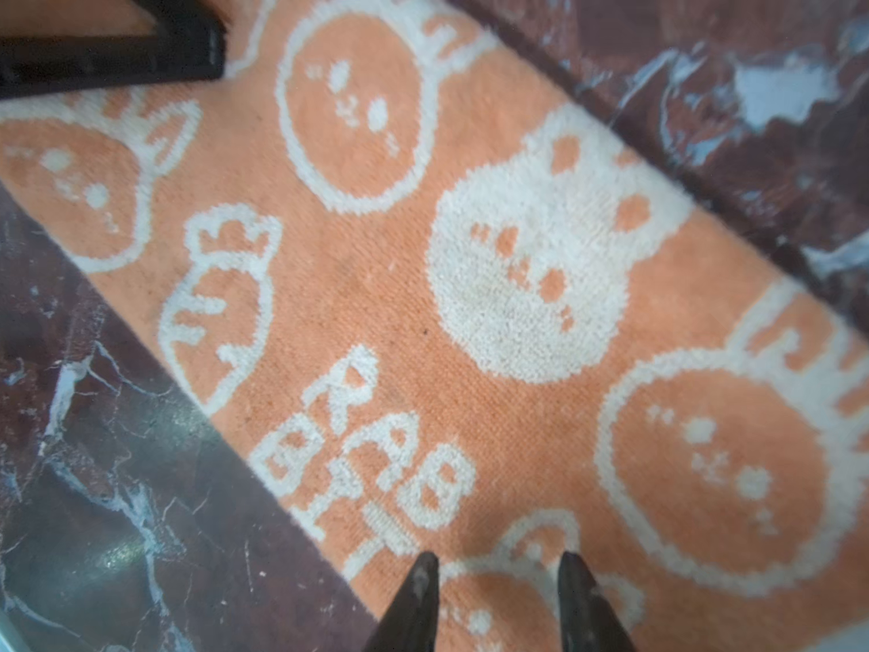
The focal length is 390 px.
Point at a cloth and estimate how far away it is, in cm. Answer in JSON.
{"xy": [486, 349], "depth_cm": 10.8}
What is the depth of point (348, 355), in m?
0.119
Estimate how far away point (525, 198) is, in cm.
10.3
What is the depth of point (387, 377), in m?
0.117
